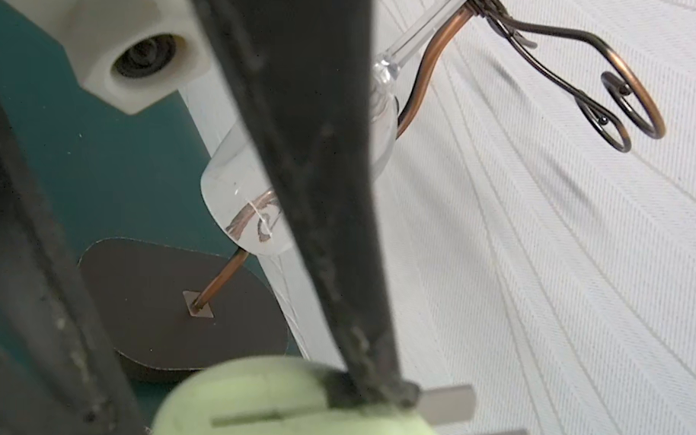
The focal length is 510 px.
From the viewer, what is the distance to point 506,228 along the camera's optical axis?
0.459 m

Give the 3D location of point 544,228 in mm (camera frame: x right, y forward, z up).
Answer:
(152, 443, -11)

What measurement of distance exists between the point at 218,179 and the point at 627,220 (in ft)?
1.013

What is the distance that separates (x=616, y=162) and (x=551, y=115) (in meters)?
0.060

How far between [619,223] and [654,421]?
0.134m

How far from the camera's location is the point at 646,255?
1.326ft

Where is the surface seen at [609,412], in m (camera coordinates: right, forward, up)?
(0.189, 0.409, -0.137)

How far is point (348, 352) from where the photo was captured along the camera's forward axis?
62 mm

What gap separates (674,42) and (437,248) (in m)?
0.216

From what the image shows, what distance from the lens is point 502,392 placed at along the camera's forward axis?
444 mm

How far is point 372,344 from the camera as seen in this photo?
61mm

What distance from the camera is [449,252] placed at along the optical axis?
1.591 ft

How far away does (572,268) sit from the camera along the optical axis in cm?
42.8

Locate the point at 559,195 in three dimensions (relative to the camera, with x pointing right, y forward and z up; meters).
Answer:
(0.160, 0.439, 0.014)

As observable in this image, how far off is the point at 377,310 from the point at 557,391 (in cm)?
41.6

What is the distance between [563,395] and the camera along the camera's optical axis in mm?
422

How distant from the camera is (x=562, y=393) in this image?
1.389ft
